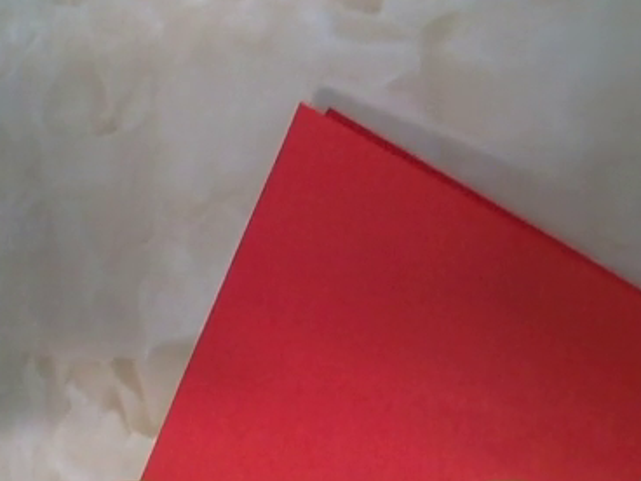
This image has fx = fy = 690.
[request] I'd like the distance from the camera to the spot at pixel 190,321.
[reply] 17.5 cm.
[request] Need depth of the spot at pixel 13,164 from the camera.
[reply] 22.0 cm.
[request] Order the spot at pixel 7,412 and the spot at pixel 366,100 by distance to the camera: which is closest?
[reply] The spot at pixel 366,100.
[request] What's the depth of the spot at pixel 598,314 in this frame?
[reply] 12.2 cm.
